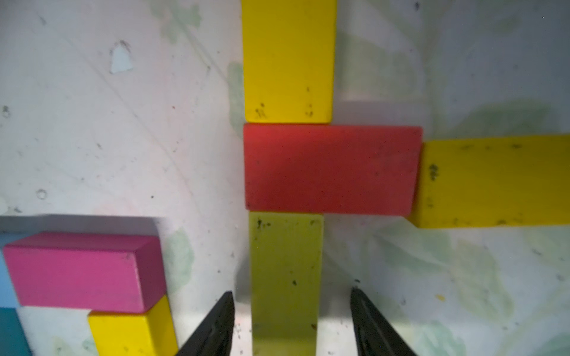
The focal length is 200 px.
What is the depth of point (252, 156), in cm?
7.0
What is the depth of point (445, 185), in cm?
6.8
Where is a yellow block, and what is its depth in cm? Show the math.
Location: (285, 270)
Opposite edges: (251, 283), (320, 283)
Size in pixels = 320 - 251 = 69 px
Real size ≈ 2.8 cm
Distance = focal length · real size / size in pixels = 200 · 2.8 / 69 = 8.1 cm
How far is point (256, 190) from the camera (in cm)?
7.3
